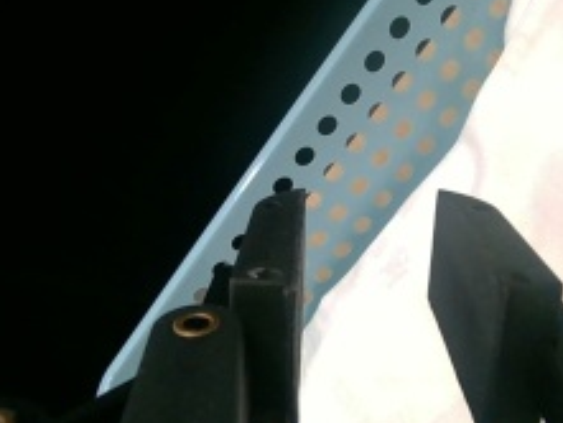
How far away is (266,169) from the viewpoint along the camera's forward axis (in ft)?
0.724

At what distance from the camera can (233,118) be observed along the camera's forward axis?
0.920 m

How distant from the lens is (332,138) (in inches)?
8.70

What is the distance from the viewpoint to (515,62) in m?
0.202

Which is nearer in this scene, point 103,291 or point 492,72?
point 492,72

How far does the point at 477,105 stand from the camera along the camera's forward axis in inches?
8.38

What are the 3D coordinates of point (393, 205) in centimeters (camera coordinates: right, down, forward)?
(5.1, -0.3, 24.7)

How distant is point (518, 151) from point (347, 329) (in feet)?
0.340

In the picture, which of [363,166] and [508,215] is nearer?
[508,215]

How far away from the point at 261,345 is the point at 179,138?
2.886 feet

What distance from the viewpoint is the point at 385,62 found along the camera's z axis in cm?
21.0

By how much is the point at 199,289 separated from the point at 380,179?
9.1cm

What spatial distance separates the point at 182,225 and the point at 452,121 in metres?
0.867

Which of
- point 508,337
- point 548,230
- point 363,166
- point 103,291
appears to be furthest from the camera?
point 103,291

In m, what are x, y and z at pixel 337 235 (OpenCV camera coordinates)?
(0.025, 0.011, 0.248)

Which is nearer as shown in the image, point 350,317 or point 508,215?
point 508,215

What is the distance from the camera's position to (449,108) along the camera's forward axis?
0.229 meters

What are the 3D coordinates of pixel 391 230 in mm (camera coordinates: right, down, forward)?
(47, 8, 237)

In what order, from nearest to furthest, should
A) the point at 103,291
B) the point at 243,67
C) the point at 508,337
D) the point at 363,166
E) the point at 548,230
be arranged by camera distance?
the point at 508,337, the point at 548,230, the point at 363,166, the point at 243,67, the point at 103,291

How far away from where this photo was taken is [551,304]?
0.069m

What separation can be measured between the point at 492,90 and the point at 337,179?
0.071 m

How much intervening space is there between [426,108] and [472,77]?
2.3 cm

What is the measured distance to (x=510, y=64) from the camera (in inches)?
7.99
